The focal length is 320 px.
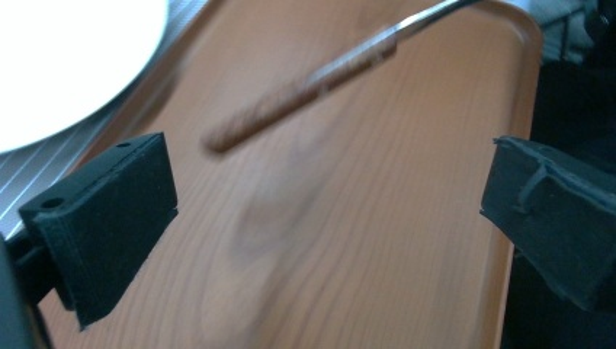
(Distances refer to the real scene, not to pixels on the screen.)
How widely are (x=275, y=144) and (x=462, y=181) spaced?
0.429ft

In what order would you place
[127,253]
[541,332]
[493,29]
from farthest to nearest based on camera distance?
[493,29], [541,332], [127,253]

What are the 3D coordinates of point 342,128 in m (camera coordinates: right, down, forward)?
(0.024, -0.033, 0.226)

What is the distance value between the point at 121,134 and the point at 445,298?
9.11 inches

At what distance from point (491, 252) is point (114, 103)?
0.896ft

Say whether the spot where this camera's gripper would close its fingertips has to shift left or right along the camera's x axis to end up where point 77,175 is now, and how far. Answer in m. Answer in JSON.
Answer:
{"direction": "left", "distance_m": 0.053}

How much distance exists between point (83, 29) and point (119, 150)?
0.773 ft

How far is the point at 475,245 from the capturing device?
0.197 metres

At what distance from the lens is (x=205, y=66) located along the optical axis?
0.791 feet

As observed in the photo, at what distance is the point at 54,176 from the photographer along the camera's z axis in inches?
7.98

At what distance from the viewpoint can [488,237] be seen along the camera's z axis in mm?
199

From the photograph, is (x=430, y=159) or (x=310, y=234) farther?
(x=430, y=159)

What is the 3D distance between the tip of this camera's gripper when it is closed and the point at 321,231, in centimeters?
9.6

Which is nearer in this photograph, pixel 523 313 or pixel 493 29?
pixel 523 313

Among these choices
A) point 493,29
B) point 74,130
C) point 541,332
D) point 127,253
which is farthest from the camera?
point 493,29

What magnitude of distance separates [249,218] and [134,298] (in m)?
0.076

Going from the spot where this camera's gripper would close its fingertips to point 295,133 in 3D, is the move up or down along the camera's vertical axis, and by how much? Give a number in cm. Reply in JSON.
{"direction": "up", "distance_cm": 2.5}

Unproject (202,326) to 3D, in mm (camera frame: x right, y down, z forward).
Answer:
(-57, 83, 171)

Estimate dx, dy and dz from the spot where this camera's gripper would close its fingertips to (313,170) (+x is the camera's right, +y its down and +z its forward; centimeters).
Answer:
(-0.1, 0.2, 10.4)

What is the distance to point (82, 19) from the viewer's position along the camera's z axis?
0.803ft

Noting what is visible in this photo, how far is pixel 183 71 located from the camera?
23.8 centimetres

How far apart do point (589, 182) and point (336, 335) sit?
14.7cm

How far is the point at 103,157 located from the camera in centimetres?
7.2

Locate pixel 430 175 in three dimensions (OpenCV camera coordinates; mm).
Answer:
(84, 0, 215)

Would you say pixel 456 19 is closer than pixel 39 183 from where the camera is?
No

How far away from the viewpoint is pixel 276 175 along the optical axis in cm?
20.8

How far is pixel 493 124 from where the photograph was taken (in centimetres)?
23.5
